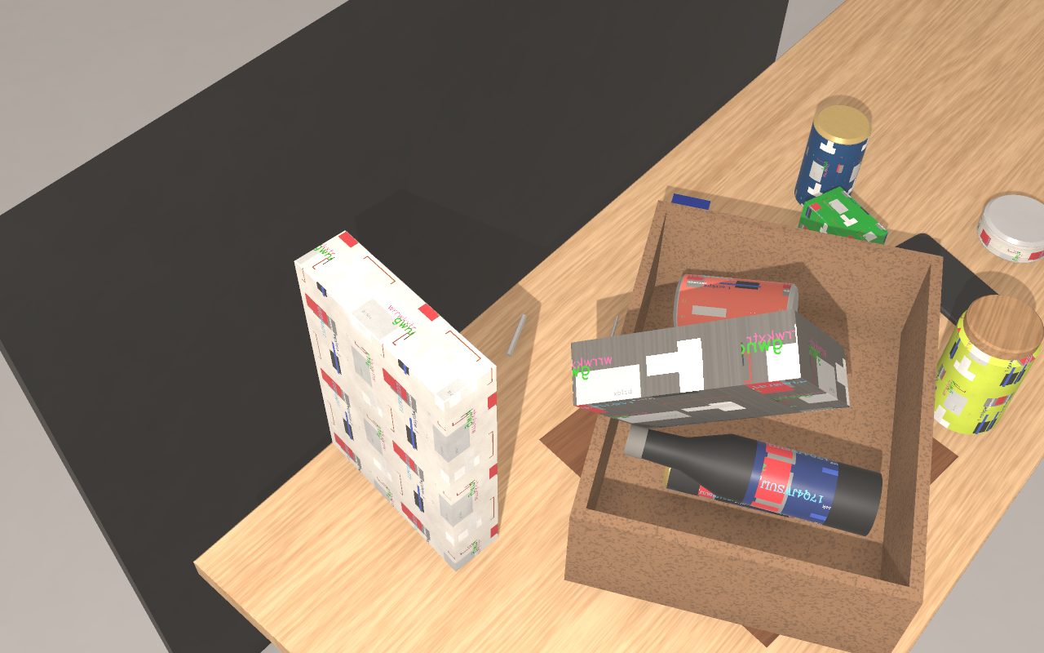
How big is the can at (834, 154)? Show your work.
Physical size ≈ 10.2 cm
Endpoints: (824, 193), (847, 106)
Apparent size = √((847 - 824)² + (193 - 106)²) = 90 px
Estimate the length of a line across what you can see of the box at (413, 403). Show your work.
Physical size ≈ 25.4 cm
Endpoints: (298, 283), (497, 490)
Apparent size = √((497 - 298)² + (490 - 283)²) = 287 px
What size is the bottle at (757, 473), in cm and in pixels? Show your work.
Physical size ≈ 23.0 cm
Endpoints: (627, 439), (878, 506)
Apparent size = √((878 - 627)² + (506 - 439)²) = 260 px
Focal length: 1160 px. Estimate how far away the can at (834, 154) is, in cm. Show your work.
Depth = focal length × physical size / apparent size = 1160 × 10.2 / 90 = 131.5 cm
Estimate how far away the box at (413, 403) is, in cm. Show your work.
Depth = focal length × physical size / apparent size = 1160 × 25.4 / 287 = 102.7 cm
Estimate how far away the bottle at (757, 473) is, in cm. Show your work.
Depth = focal length × physical size / apparent size = 1160 × 23.0 / 260 = 102.6 cm
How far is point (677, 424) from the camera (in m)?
1.100
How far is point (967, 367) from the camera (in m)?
1.128
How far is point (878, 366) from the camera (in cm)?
125.2
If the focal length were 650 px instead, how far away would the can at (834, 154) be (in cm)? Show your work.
Depth = focal length × physical size / apparent size = 650 × 10.2 / 90 = 73.7 cm
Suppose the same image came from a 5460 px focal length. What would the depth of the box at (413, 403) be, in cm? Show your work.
Depth = focal length × physical size / apparent size = 5460 × 25.4 / 287 = 483.2 cm
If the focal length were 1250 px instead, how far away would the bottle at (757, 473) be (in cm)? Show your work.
Depth = focal length × physical size / apparent size = 1250 × 23.0 / 260 = 110.6 cm
